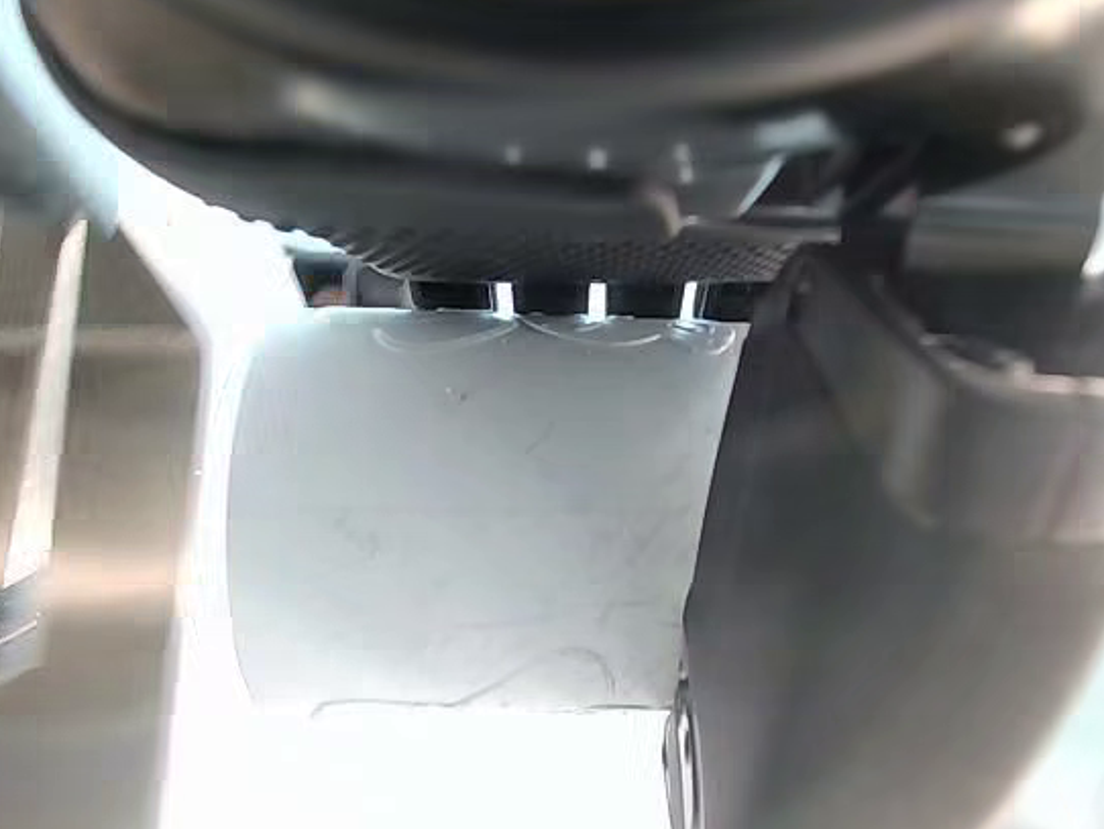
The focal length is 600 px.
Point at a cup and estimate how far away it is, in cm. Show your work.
Location: (467, 512)
Opposite edges: (487, 312), (487, 707)
Size in pixels = 707 − 312 = 395 px
True size ≈ 5.4 cm
Depth = focal length × true size / size in pixels = 600 × 5.4 / 395 = 8.2 cm
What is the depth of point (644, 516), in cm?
7.5
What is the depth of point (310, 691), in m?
0.08
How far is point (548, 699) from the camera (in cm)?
7.7
